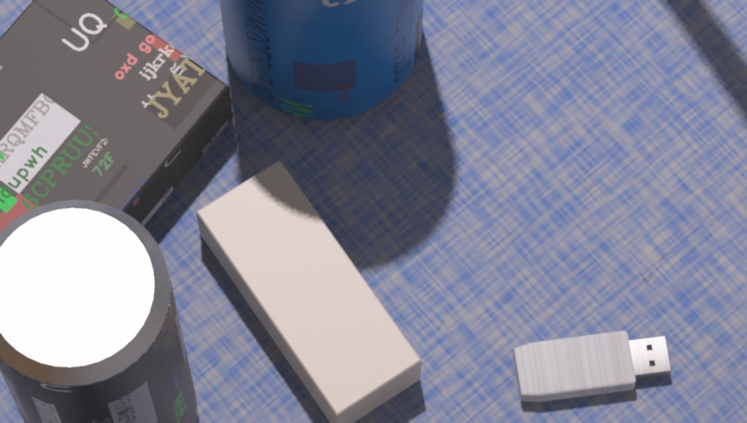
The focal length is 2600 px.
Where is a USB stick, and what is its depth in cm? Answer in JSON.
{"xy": [587, 365], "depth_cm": 82.6}
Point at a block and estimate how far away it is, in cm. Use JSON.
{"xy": [308, 295], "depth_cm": 81.9}
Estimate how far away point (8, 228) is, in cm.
71.1
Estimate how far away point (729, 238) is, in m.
0.850
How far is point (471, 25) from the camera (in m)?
0.875
